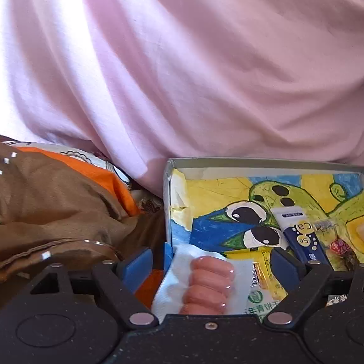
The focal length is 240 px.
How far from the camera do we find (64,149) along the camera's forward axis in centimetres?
23.4

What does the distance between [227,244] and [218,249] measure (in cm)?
1.2

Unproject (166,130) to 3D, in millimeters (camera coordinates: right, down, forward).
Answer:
(-20, -64, 288)

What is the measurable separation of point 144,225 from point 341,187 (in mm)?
311

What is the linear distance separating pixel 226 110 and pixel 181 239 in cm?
16.5

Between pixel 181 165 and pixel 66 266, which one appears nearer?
pixel 66 266

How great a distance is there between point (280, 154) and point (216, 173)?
100 millimetres

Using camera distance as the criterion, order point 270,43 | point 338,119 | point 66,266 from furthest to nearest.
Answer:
1. point 338,119
2. point 270,43
3. point 66,266

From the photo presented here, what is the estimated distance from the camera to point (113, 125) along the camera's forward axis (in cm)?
25.5

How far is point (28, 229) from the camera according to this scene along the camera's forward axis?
0.116 m

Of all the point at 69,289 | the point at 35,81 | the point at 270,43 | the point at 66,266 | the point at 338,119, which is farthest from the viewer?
the point at 338,119

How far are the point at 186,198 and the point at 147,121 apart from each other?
10.4 centimetres

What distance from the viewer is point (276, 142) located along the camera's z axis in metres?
0.306

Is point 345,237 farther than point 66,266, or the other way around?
point 345,237

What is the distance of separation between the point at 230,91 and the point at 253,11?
0.130m

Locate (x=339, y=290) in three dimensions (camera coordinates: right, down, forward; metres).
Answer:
(0.065, 0.046, 0.075)

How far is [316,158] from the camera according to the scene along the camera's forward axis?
1.083 feet

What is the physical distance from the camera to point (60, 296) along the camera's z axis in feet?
0.217

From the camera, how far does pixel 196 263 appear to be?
0.588 ft

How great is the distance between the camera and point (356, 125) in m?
0.326

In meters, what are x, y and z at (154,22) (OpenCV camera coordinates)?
(-0.039, -0.189, 0.232)

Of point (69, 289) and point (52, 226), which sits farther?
point (52, 226)

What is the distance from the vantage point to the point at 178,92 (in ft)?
0.868
